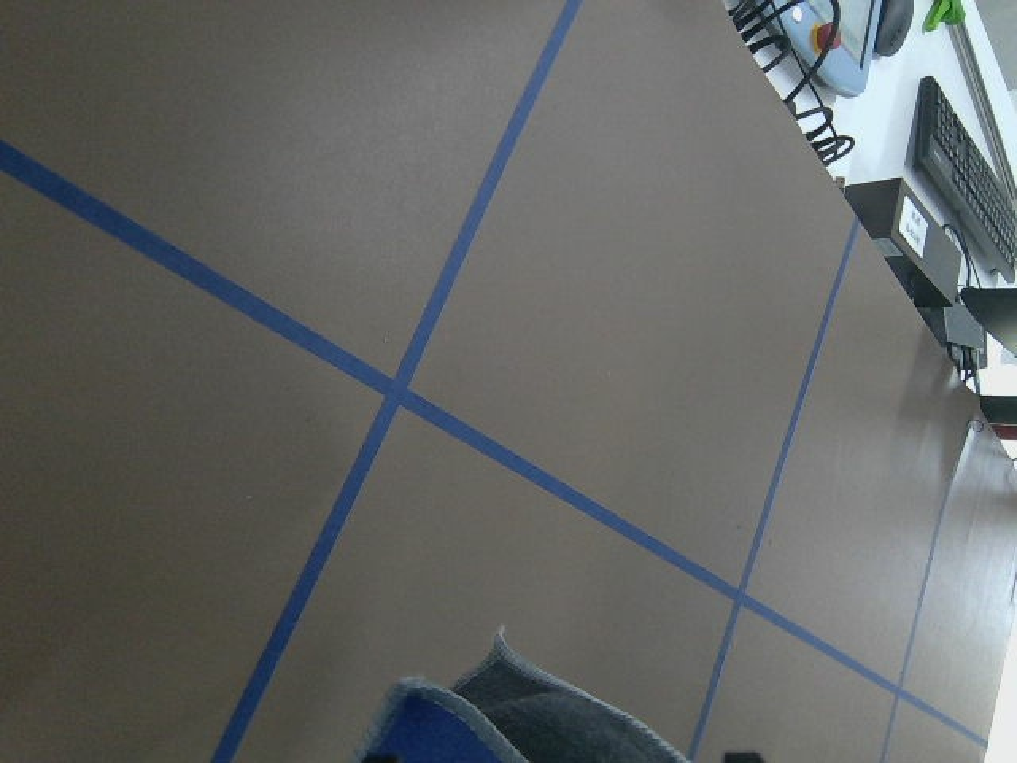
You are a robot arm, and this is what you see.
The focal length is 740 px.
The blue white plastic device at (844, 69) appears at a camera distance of 86.8 cm.
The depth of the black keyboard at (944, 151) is 108.7 cm.
